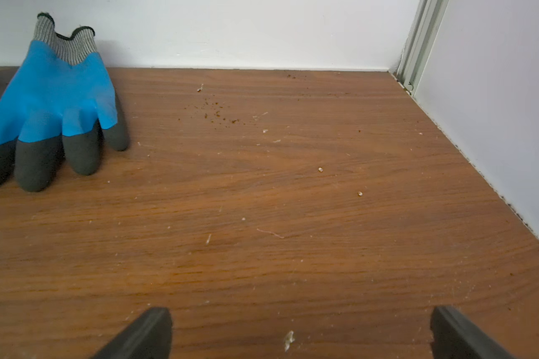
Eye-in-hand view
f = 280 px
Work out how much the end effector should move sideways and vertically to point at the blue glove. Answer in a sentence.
To point right at the blue glove, I need to shift 24.2 centimetres left and 1.3 centimetres up.
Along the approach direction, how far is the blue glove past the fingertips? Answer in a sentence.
Depth-wise, along the approach, the blue glove lies in front of the fingers by 22.2 centimetres.
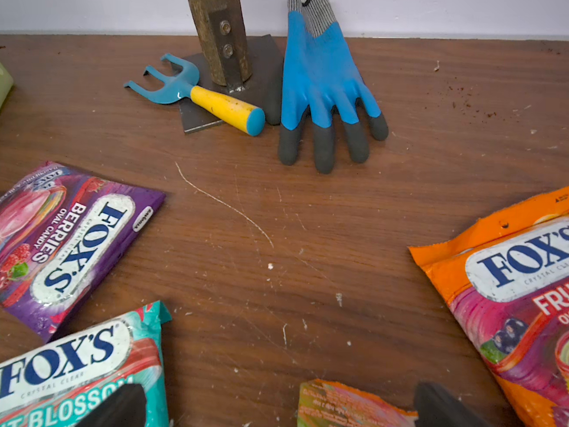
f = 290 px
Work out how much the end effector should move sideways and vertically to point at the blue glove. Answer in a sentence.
To point right at the blue glove, I need to shift 5.7 centimetres right and 8.9 centimetres up.
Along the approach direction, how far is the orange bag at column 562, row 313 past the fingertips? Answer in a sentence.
Depth-wise, along the approach, the orange bag at column 562, row 313 lies in front of the fingers by 8.0 centimetres.
